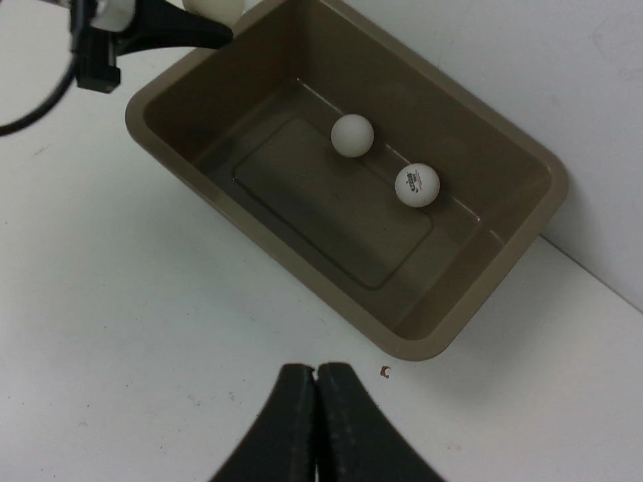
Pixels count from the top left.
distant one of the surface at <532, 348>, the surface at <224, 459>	the surface at <532, 348>
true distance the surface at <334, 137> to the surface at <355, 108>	5.0 centimeters
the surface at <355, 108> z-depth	60.5 centimeters
